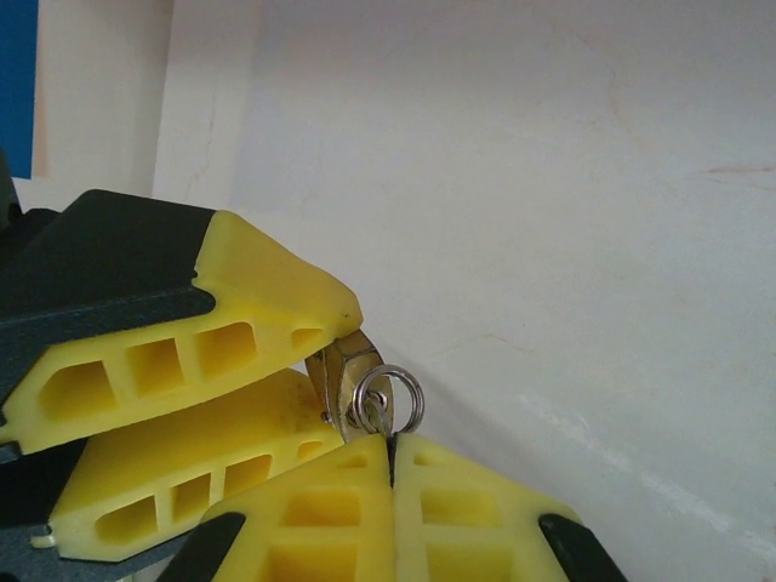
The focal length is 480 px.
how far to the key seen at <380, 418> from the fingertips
9 millimeters
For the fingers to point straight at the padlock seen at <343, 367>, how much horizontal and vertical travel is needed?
Left: 10 millimeters, up: 16 millimeters
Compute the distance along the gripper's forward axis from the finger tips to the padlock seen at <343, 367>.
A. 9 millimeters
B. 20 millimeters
A.
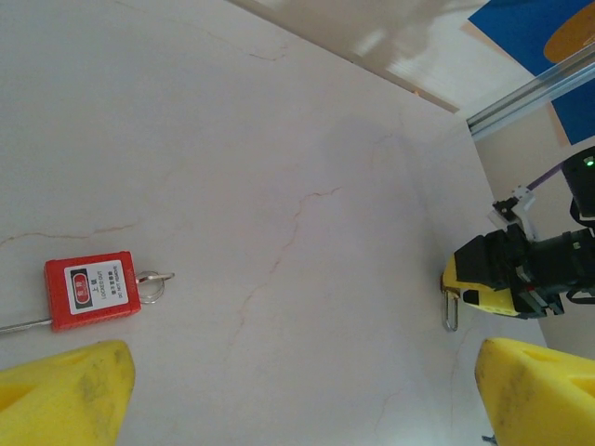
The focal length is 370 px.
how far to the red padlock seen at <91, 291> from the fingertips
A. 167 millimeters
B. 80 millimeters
A.
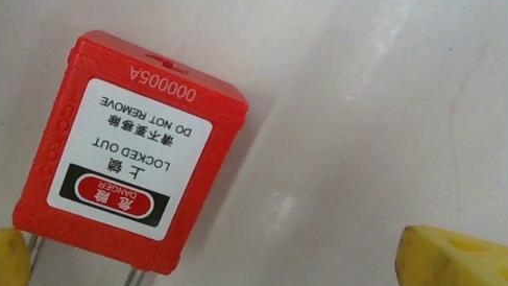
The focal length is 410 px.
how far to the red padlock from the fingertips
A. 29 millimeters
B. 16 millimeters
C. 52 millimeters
A.
